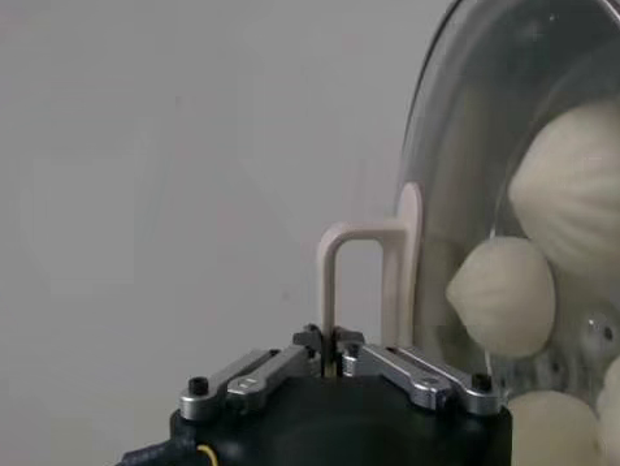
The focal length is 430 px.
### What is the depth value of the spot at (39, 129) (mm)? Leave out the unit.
498

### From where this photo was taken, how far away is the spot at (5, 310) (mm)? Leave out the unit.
522

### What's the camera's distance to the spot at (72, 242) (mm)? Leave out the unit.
511

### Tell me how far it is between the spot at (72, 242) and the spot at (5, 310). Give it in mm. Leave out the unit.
124

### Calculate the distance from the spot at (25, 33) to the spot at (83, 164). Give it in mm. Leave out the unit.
162

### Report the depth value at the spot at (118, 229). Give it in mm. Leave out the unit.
508

